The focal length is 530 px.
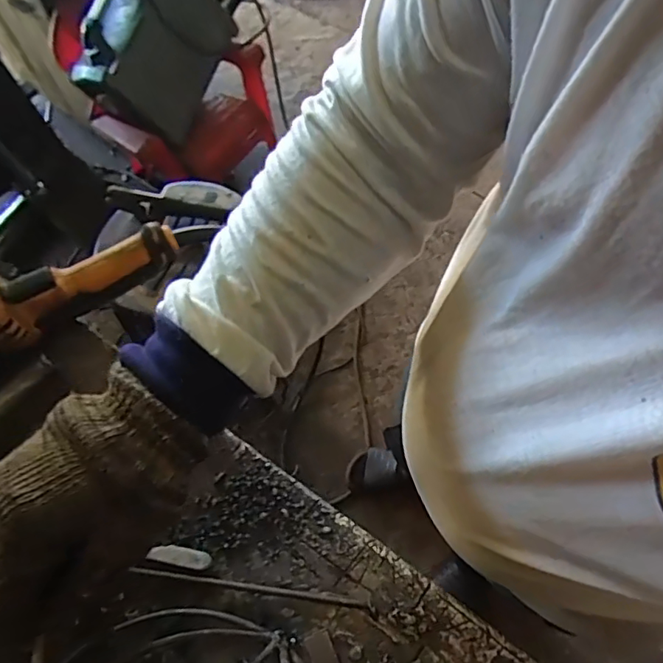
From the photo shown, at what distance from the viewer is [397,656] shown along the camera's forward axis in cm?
32.9

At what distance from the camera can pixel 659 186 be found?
0.169 metres

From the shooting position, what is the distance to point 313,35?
7.152 feet

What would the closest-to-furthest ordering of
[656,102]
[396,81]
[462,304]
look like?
[656,102] → [396,81] → [462,304]

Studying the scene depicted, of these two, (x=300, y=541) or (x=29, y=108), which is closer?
(x=300, y=541)

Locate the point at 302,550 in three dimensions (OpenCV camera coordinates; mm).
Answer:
(-20, 156, 369)

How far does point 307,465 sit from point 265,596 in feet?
3.159

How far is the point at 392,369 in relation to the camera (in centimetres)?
140.5

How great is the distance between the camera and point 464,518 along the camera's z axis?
310 mm

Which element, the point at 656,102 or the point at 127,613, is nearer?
the point at 656,102

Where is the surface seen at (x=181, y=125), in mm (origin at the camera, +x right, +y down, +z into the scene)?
(-391, -542, 1514)

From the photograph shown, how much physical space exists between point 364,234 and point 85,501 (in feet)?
0.679

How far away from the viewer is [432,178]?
302mm

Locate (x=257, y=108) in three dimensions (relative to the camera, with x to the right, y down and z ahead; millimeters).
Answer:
(-207, -643, 1636)

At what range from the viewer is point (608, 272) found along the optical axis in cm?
20.2

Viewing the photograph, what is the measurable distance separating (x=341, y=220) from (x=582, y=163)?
14.6cm

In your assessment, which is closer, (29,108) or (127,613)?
(127,613)

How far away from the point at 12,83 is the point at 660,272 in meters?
1.579

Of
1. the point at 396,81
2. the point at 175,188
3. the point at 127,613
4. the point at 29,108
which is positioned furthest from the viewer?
the point at 29,108

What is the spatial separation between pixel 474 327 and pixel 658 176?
0.137 m

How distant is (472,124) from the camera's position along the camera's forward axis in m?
0.275

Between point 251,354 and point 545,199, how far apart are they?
0.175 m

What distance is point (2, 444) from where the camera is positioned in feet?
1.406
